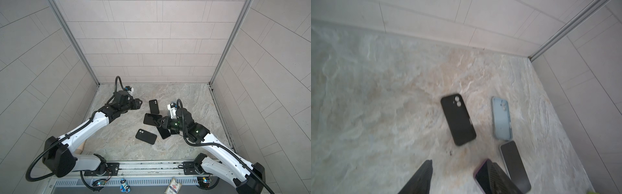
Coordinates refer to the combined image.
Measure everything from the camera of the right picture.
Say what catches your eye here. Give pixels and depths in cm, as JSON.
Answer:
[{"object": "nearby black case", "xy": [458, 119], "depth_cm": 34.1}]

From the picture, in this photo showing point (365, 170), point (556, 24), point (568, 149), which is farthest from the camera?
point (556, 24)

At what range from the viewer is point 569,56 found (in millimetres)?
555

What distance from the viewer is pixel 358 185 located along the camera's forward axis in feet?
0.705

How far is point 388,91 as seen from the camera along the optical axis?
30.1cm

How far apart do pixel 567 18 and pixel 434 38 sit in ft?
2.047

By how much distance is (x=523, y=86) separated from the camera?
0.540 meters

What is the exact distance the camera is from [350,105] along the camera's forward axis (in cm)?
25.8

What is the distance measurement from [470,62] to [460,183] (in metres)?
0.404

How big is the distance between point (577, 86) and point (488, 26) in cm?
51.3

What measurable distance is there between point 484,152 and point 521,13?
20.90 inches

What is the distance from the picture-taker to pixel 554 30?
55.0 cm

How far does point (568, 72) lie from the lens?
1.840ft

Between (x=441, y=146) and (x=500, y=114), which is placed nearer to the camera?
(x=441, y=146)

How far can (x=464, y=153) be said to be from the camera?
0.313 m

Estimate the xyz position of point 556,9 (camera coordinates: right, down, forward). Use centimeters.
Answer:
(40.1, -37.1, 45.8)

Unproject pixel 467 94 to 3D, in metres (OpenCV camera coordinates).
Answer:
(0.025, -0.032, 0.398)
